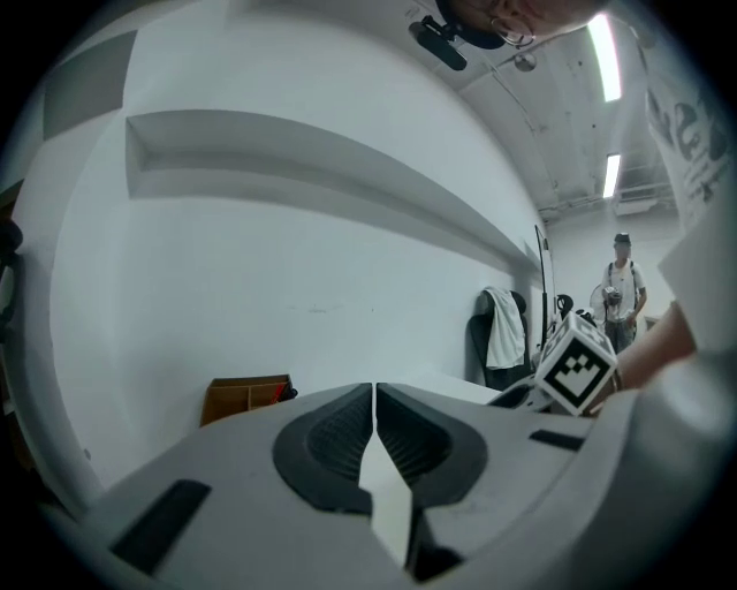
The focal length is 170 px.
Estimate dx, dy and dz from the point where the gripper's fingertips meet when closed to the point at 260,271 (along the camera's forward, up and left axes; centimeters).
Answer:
(29.4, 11.2, 29.0)

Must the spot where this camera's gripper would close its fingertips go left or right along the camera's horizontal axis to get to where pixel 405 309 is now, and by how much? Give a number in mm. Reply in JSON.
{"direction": "right", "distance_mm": 126}

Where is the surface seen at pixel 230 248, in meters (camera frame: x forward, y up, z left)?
(0.366, 0.116, 0.354)

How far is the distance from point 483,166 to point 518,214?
0.755 m

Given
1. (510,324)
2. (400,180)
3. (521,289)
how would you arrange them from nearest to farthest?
(400,180)
(510,324)
(521,289)

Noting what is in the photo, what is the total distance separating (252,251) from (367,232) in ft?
1.199

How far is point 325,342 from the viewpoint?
1.571 feet

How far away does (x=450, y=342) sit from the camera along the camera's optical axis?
790 mm

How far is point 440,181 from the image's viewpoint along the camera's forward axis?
0.551 meters

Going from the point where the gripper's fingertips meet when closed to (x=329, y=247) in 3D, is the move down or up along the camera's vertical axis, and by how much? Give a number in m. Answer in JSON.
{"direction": "up", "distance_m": 0.195}

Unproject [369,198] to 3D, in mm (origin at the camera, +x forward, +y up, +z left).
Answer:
(594, 352, 4)

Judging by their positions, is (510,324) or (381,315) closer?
(381,315)

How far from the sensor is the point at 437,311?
74.0cm

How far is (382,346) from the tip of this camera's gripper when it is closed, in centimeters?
48.8

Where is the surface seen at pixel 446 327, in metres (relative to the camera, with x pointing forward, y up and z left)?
(0.772, -0.160, -0.357)

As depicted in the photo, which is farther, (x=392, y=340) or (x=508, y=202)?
(x=508, y=202)

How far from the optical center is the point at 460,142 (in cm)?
72.5

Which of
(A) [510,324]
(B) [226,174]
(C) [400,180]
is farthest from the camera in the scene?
(A) [510,324]

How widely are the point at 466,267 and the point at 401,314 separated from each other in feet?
1.864

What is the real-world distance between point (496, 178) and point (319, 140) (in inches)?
52.23

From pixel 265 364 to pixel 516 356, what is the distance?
3.760ft

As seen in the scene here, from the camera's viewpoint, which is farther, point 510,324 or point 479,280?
point 479,280

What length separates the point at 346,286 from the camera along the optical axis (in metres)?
0.525

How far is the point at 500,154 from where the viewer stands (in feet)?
4.153

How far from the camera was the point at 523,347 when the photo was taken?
2.555 feet

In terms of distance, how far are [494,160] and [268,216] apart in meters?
1.724

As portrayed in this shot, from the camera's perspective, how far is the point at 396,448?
0.265ft
